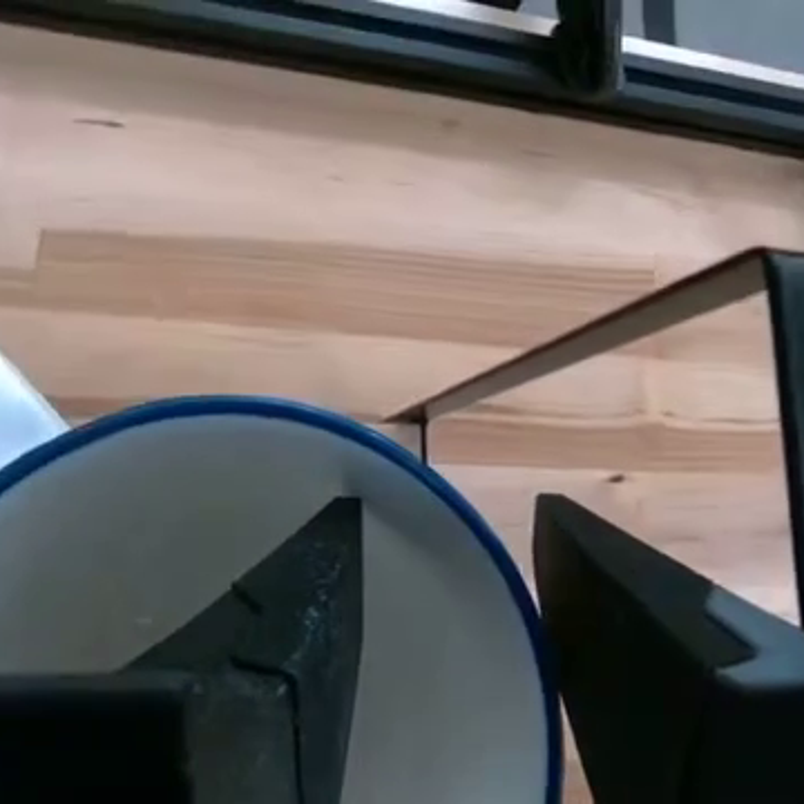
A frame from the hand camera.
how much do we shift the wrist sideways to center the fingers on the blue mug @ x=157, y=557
46 mm left.
